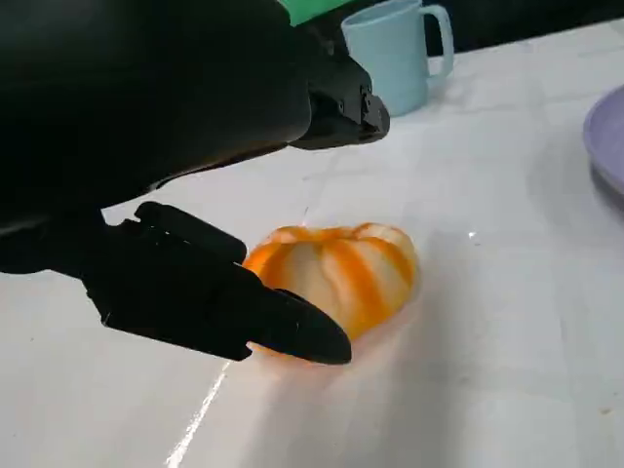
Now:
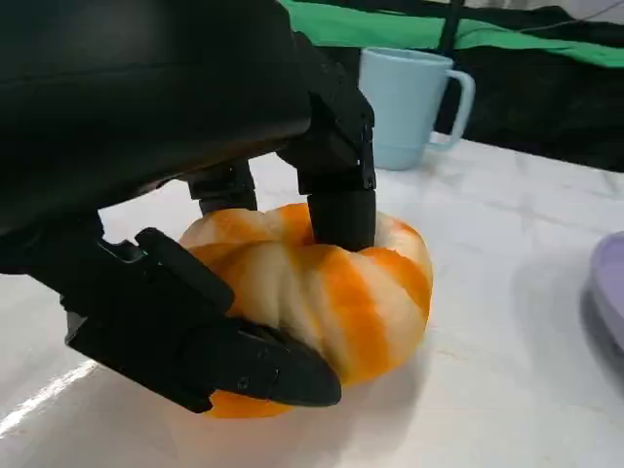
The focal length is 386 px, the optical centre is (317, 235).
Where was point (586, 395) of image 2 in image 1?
[596, 236]
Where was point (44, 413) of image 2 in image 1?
[233, 366]
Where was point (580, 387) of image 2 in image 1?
[591, 232]
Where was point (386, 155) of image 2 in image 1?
[397, 103]
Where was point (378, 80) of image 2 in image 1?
[362, 46]
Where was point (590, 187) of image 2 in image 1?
[599, 47]
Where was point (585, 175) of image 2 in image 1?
[593, 36]
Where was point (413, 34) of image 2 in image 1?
out of view
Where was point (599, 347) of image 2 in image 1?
[607, 196]
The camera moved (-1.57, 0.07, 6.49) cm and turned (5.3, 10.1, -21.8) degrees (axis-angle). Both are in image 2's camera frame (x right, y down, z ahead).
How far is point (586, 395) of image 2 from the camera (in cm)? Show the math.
Same point in image 1: (596, 236)
Lens distortion: small
With the camera's turn undone = (596, 236) rotated by (-5.3, -10.1, 21.8) degrees = (484, 352)
Disparity in x = 484 − 586 = -102 px
Pixels from centre = 484 − 317 = 167 px
Depth = (focal length × move right − pixels from centre × move ahead) / disparity = (386 × (-1.57) − 167 × 6.49) / (-102) = (-606.02 − 1083.83) / (-102) = -1689.85 / (-102) = 16.6 cm
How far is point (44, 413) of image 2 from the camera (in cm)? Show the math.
Same point in image 1: (233, 366)
Lens distortion: small
With the camera's turn undone = (233, 366) rotated by (-5.3, -10.1, 21.8) degrees = (100, 358)
Disparity in x = 100 − 44 = 56 px
Pixels from centre = 100 − 317 = -217 px
Depth = (focal length × move right − pixels from centre × move ahead) / disparity = (386 × (-1.57) − (-217) × 6.49) / 56 = (-606.02 − (-1408.33)) / 56 = 802.31 / 56 = 14.3 cm
